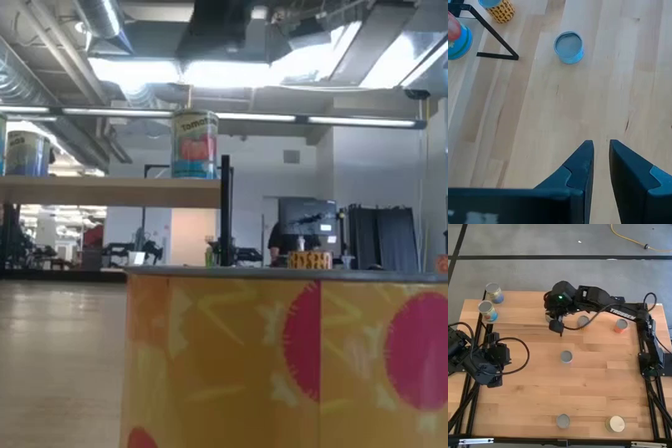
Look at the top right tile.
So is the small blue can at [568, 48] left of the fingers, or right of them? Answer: Pretty sure it's left.
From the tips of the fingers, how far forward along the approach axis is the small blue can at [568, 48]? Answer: Around 37.7 centimeters forward.
